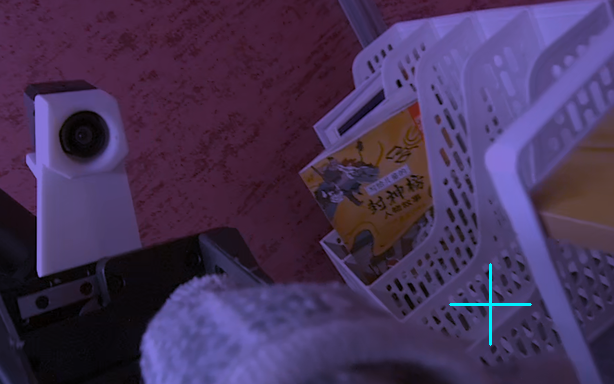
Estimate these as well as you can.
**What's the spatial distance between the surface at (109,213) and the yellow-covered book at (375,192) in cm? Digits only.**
42.4

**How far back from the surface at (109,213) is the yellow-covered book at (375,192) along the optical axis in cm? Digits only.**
38.5

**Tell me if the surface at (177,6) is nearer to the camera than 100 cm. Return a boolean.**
True

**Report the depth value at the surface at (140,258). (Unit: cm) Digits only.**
21.2

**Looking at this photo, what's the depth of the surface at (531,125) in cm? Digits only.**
16.3

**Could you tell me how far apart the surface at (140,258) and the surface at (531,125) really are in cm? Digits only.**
16.7

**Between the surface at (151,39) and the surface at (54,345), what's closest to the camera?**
surface at (54,345)

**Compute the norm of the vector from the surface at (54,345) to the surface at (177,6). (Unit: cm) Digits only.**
55.8

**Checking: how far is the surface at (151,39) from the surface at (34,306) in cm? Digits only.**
51.9

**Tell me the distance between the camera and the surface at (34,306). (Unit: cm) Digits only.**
19.2

